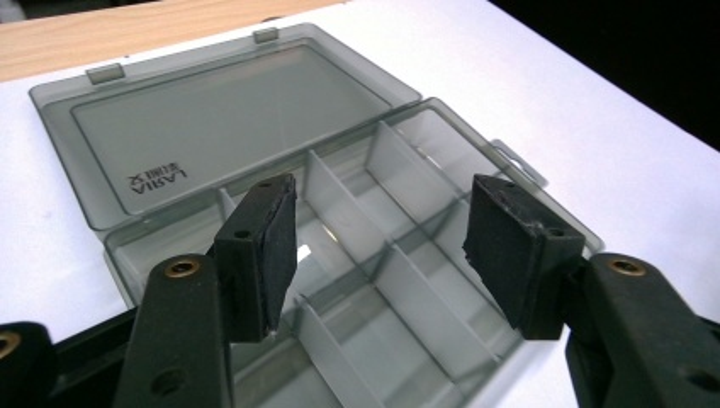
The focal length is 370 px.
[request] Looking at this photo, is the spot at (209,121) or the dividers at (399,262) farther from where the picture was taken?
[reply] spot at (209,121)
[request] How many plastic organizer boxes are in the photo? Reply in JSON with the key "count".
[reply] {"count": 1}
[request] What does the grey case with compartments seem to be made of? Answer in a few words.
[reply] Translucent plastic
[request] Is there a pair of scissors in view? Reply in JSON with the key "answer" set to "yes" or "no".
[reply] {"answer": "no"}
